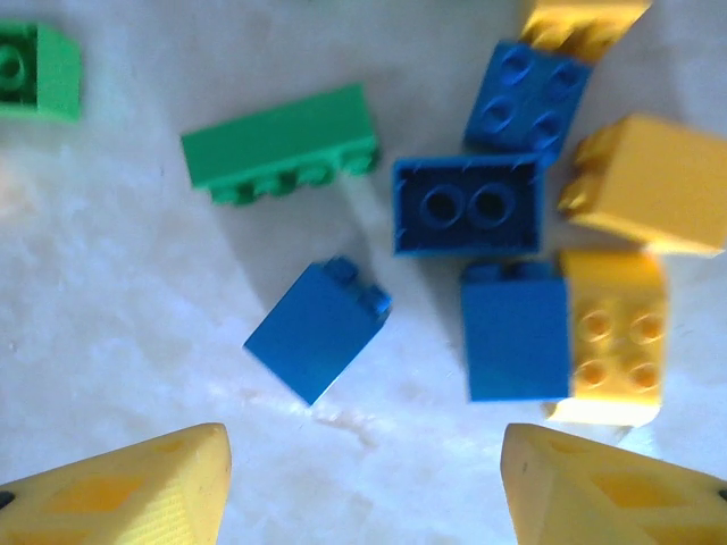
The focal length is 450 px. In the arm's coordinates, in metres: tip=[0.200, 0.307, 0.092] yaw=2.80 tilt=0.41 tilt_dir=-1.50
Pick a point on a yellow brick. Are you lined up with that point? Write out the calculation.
Yellow brick: at (582, 28)
Spot straight below the gripper: (401, 351)
Gap right in the picture: about 0.057 m
Gap up in the picture: about 0.107 m
Picture right, in the arm's axes = (cos(yaw), sin(yaw)) = (cos(2.80), sin(2.80)) = (-0.942, 0.335)
Picture up, in the arm's axes = (-sin(yaw), cos(yaw)) = (-0.335, -0.942)
Move = gap right * picture right + gap up * picture up = 0.057 * (-0.942, 0.335) + 0.107 * (-0.335, -0.942) = (-0.090, -0.082) m
New position = tip + move = (0.200, 0.307) + (-0.090, -0.082) = (0.110, 0.225) m
Distance to move = sqrt((-0.090)^2 + (-0.082)^2) = 0.122 m
Lined up (within 0.02 m)? 0.122 >= 0.02, so no
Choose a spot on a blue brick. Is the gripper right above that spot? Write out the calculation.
Blue brick: at (329, 315)
Spot straight below the gripper: (401, 351)
Gap right in the picture: about -0.020 m
Gap up in the picture: about 0.018 m
Picture right, in the arm's axes = (cos(yaw), sin(yaw)) = (cos(2.80), sin(2.80)) = (-0.942, 0.335)
Picture up, in the arm's axes = (-sin(yaw), cos(yaw)) = (-0.335, -0.942)
Move = gap right * picture right + gap up * picture up = -0.020 * (-0.942, 0.335) + 0.018 * (-0.335, -0.942) = (0.013, -0.024) m
New position = tip + move = (0.200, 0.307) + (0.013, -0.024) = (0.213, 0.283) m
Distance to move = sqrt(0.013^2 + (-0.024)^2) = 0.027 m
Lined up (within 0.02 m)? 0.027 >= 0.02, so no
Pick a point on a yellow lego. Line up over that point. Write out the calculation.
Yellow lego: at (650, 186)
Spot straight below the gripper: (401, 351)
Gap right in the picture: about 0.075 m
Gap up in the picture: about 0.058 m
Picture right, in the arm's axes = (cos(yaw), sin(yaw)) = (cos(2.80), sin(2.80)) = (-0.942, 0.335)
Picture up, in the arm's axes = (-sin(yaw), cos(yaw)) = (-0.335, -0.942)
Move = gap right * picture right + gap up * picture up = 0.075 * (-0.942, 0.335) + 0.058 * (-0.335, -0.942) = (-0.090, -0.030) m
New position = tip + move = (0.200, 0.307) + (-0.090, -0.030) = (0.110, 0.277) m
Distance to move = sqrt((-0.090)^2 + (-0.030)^2) = 0.095 m
Lined up already (within 0.02 m)? 0.095 >= 0.02, so no
